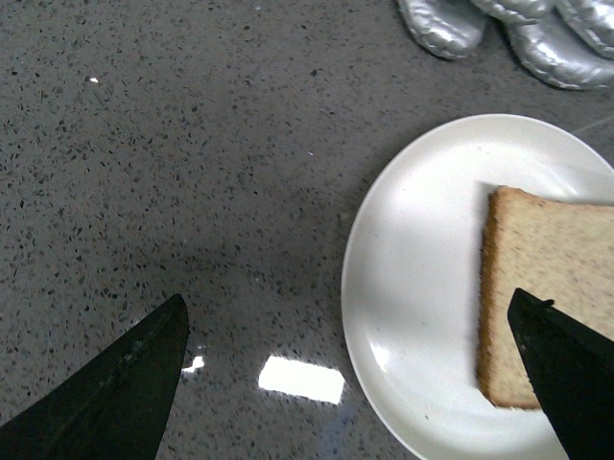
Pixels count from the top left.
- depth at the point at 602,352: 0.075 meters
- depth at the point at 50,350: 0.159 meters
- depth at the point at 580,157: 0.214 meters
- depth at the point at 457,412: 0.191 meters
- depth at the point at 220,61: 0.190 meters
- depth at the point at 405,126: 0.208 meters
